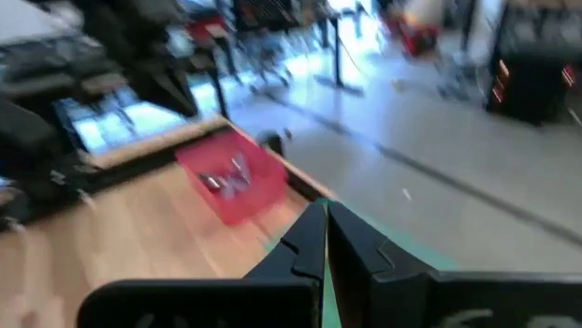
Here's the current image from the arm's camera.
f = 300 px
**Question:** Check if the pink bin at (232, 184) is closer to camera than point (450, 94). Yes or no?
**Answer:** Yes.

**Question:** How far into the scene is point (569, 263), counting from the camera (metres)?
**Answer:** About 1.29 m.

**Question:** Are the camera and point (492, 217) separated by more than 0.9 m? Yes or no?
**Answer:** Yes.

